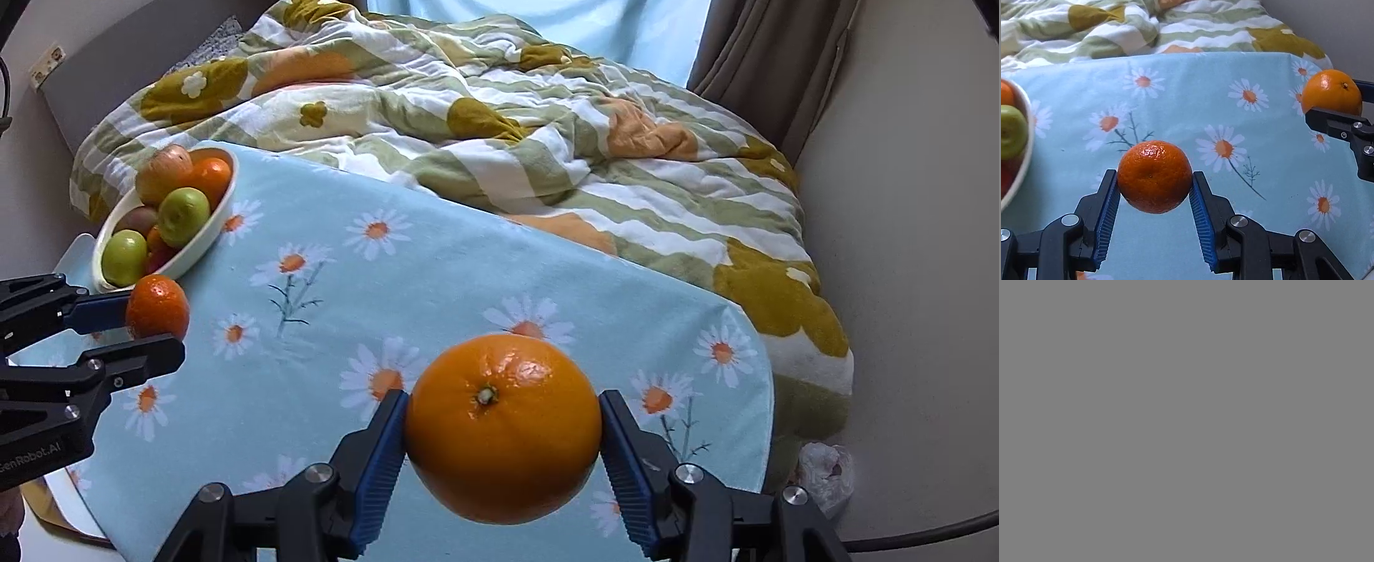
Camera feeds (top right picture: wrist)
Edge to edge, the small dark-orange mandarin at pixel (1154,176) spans 1.4 inches.
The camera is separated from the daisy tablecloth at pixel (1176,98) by 11.4 inches.
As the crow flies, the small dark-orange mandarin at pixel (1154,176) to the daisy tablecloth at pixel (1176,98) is 7.8 inches.
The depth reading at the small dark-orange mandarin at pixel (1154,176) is 4.0 inches.
